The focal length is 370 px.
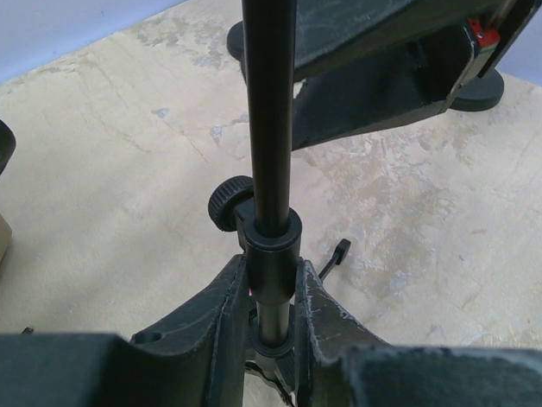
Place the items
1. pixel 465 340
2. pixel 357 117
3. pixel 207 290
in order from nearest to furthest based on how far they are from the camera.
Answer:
pixel 207 290, pixel 357 117, pixel 465 340

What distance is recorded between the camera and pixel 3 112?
1.319ft

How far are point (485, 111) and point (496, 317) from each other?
261 millimetres

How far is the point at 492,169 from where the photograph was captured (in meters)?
0.358

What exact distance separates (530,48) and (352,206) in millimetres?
357

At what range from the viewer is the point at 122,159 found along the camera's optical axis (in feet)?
1.183

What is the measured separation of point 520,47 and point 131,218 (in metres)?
0.514

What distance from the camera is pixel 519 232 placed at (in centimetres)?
31.0

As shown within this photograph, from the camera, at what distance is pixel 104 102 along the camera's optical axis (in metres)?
0.415

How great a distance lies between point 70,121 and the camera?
39.4cm

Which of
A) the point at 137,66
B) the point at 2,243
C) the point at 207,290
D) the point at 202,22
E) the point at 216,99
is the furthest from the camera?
the point at 202,22

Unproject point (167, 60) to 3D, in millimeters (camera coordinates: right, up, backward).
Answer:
(-128, 178, -471)

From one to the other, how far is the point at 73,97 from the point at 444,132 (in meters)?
0.410

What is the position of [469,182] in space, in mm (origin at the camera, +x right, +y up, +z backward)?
(192, 20, -346)

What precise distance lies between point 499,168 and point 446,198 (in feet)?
0.256

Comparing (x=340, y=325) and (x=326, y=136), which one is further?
(x=326, y=136)

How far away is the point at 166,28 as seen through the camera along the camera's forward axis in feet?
1.722

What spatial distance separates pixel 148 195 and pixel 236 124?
12.2 centimetres

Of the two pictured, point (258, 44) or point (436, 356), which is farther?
point (258, 44)

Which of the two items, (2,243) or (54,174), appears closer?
(2,243)

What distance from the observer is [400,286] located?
0.277 m

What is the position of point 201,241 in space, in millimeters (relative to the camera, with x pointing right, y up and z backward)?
(-55, -31, -302)

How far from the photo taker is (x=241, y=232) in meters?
0.124
